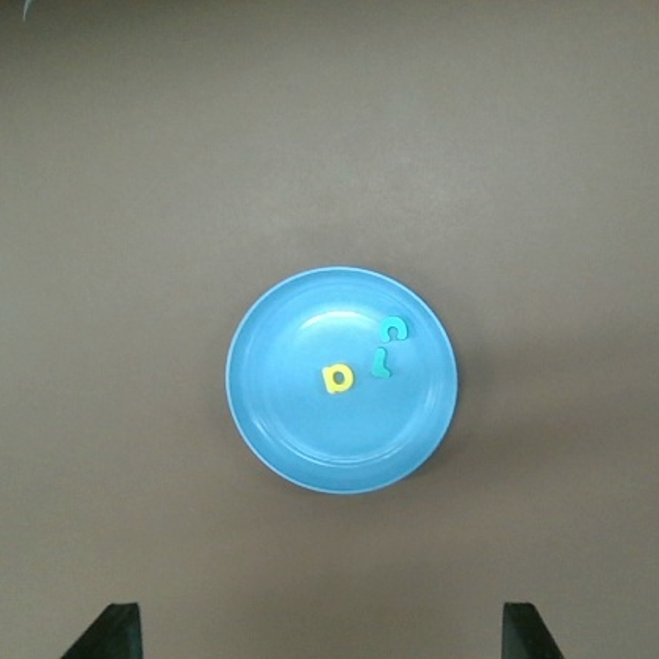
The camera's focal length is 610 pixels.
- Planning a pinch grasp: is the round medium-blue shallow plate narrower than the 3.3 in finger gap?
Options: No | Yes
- No
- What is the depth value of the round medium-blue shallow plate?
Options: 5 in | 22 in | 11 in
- 22 in
